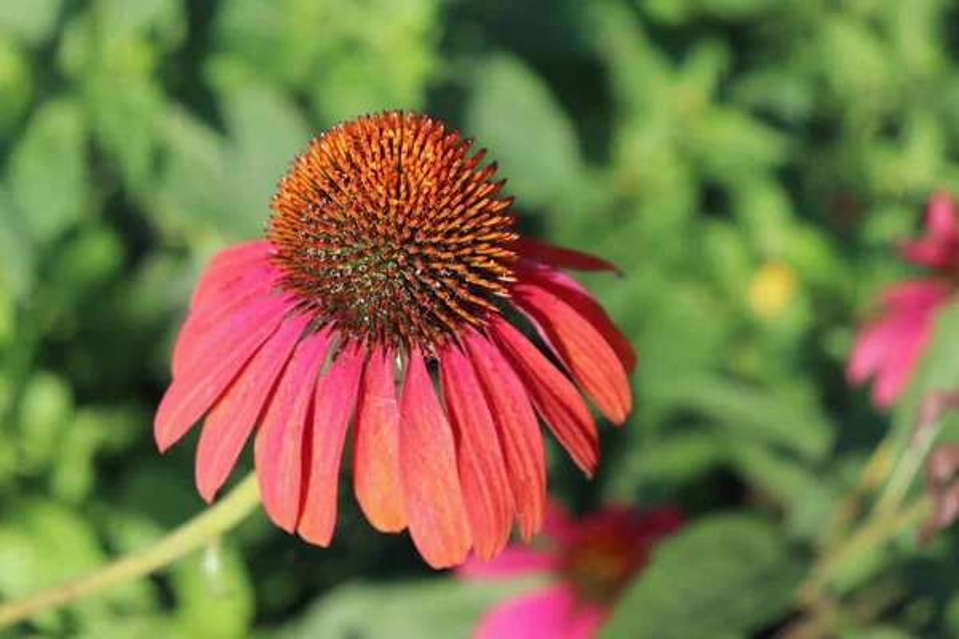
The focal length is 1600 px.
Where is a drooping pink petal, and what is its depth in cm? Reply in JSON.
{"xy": [430, 472], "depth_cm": 19.5}
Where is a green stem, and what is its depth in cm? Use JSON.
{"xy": [863, 543], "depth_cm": 28.7}
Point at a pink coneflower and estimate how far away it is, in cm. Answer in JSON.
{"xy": [376, 333], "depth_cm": 21.0}
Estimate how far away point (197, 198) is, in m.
0.330
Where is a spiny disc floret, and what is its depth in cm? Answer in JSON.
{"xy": [392, 230], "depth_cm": 21.8}
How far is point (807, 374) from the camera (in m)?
0.379
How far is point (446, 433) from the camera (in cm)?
19.7
